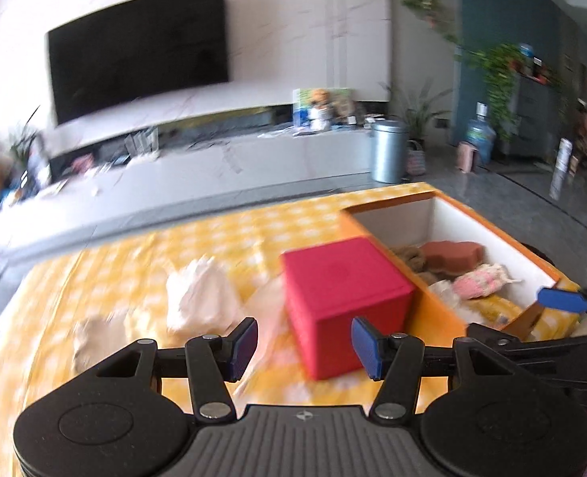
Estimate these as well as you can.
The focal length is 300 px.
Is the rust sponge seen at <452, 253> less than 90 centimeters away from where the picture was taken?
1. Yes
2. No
1.

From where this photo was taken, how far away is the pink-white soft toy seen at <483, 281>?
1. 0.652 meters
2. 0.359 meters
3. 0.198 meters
2.

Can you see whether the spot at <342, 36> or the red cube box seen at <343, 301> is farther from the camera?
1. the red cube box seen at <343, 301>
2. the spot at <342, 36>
2.

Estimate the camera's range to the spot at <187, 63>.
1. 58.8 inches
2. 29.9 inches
1.

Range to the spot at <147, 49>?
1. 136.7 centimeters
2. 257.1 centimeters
1.

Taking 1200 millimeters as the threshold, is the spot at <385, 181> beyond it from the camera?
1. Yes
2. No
1.

